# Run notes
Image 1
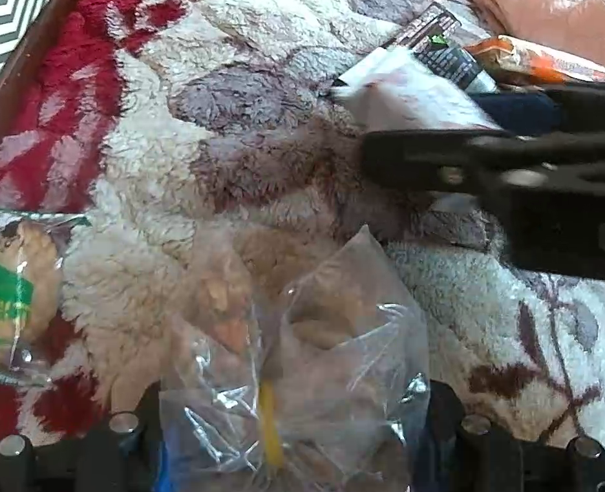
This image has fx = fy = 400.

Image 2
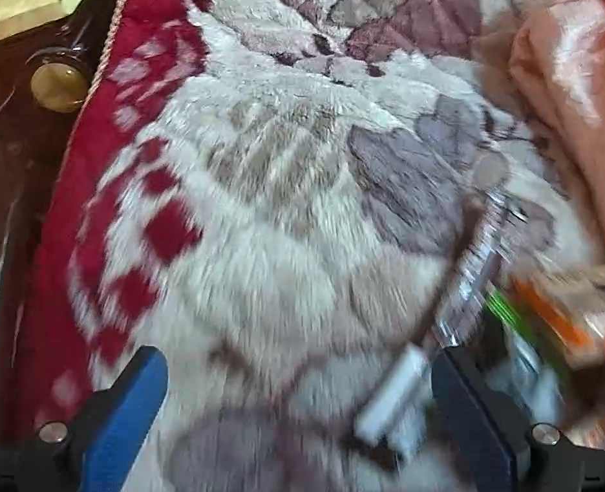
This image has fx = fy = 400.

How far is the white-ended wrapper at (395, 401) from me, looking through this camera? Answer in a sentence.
Measured from the camera, the white-ended wrapper at (395, 401) is 144 mm away.
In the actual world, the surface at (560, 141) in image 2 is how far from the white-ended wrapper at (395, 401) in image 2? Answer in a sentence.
The segment joining the surface at (560, 141) in image 2 and the white-ended wrapper at (395, 401) in image 2 has a length of 226 mm.
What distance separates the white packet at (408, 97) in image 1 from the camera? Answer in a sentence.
The distance between the lens and the white packet at (408, 97) in image 1 is 124 mm.
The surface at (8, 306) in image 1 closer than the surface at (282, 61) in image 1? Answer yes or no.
yes
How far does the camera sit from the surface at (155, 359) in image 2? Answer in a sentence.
The z-distance from the camera to the surface at (155, 359) in image 2 is 106 mm.
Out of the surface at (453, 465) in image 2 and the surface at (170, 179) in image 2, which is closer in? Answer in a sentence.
Depth-wise, of the surface at (453, 465) in image 2 and the surface at (170, 179) in image 2, the nearer is the surface at (453, 465) in image 2.
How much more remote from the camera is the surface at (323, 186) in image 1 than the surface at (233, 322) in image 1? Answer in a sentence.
The surface at (323, 186) in image 1 is farther from the camera than the surface at (233, 322) in image 1 by 63 mm.
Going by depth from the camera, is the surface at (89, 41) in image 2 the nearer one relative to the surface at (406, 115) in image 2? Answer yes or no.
no
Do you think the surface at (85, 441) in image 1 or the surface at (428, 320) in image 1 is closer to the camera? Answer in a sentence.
Depth-wise, of the surface at (85, 441) in image 1 and the surface at (428, 320) in image 1, the nearer is the surface at (85, 441) in image 1.
